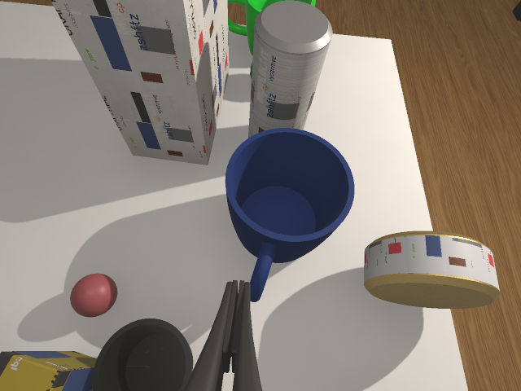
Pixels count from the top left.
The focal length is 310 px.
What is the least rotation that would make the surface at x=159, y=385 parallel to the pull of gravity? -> approximately 90°
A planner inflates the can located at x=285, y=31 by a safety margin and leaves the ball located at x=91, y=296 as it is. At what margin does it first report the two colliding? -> approximately 0.169 m
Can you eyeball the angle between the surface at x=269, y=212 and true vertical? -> approximately 90°
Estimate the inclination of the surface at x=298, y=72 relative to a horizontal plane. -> approximately 90°
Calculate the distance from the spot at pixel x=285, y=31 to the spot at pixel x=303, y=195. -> approximately 0.143 m
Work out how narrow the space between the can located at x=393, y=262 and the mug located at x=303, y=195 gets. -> approximately 0.029 m
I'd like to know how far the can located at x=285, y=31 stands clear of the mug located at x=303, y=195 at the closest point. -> approximately 0.018 m
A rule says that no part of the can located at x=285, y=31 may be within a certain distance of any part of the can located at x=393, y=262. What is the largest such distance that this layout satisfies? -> approximately 0.113 m
